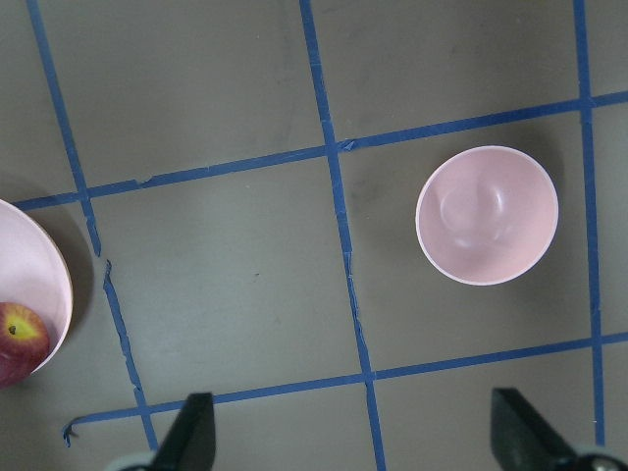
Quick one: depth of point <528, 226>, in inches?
I'd estimate 16.1 in.
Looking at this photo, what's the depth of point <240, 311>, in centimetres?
Roughly 46.3 cm from the viewpoint.
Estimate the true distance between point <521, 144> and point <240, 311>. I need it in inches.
My estimate is 12.4 in.
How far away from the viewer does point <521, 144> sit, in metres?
Around 0.424 m.
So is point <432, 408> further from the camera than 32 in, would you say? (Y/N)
N
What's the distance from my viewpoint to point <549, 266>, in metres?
About 0.449 m from the camera.
